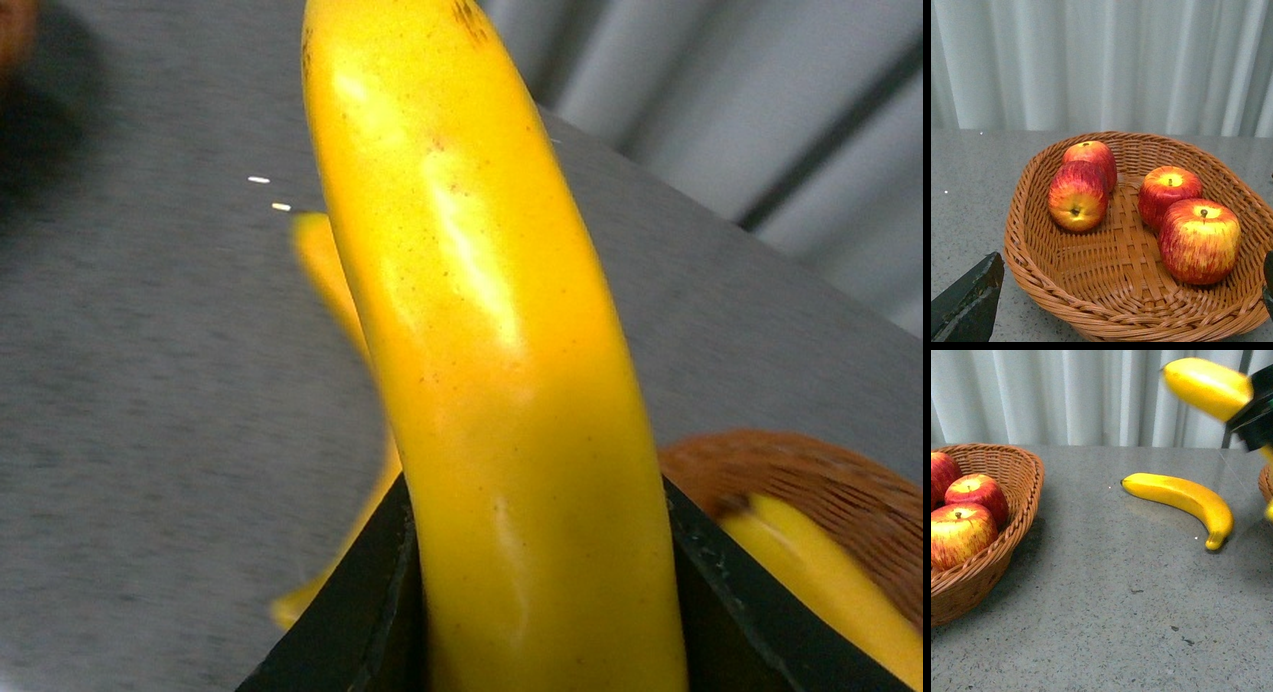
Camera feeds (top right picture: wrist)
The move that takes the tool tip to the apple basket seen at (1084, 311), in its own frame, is 1.8 cm to the left, 8.7 cm down and 4.9 cm forward.
